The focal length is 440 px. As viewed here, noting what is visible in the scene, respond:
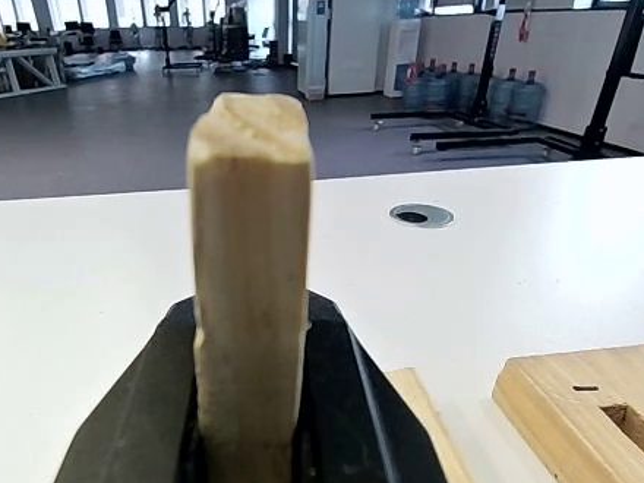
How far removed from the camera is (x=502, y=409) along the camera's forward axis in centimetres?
22.4

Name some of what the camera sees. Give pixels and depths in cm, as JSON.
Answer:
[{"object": "crossbar", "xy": [251, 202], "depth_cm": 5.5}]

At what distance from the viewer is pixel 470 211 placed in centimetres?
45.3

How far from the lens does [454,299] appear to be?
31.5cm

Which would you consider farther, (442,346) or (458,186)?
(458,186)

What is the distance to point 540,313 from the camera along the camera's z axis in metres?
0.304

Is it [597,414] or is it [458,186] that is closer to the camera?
[597,414]

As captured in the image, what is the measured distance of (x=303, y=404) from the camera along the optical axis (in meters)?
0.063

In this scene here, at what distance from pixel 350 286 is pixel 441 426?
153 millimetres

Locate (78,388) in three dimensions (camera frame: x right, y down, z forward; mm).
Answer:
(-128, 78, 217)

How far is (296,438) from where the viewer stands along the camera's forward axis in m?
0.061

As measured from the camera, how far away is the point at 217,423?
0.193 feet

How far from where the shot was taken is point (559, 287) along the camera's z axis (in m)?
0.336

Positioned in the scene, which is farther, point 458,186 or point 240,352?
point 458,186

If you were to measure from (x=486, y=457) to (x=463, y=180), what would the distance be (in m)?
0.377

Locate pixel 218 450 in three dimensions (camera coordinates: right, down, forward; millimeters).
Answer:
(-14, 29, 60)

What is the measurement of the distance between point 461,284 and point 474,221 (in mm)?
118

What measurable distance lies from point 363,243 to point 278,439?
1.072 feet
